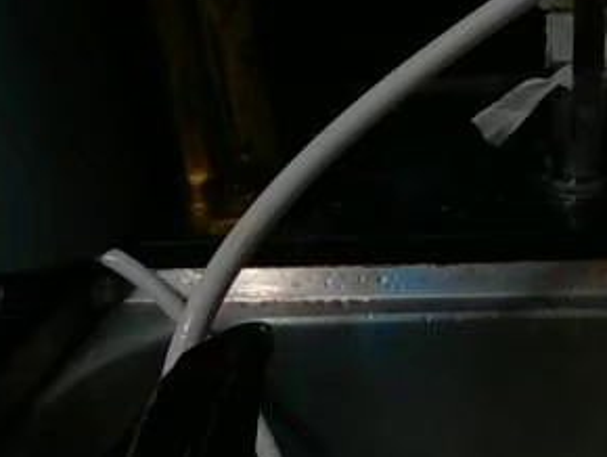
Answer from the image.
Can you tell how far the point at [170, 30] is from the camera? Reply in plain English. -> Around 42.8 centimeters.
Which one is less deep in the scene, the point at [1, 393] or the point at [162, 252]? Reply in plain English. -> The point at [1, 393] is nearer.
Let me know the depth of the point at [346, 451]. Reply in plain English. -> Around 46.1 centimeters.
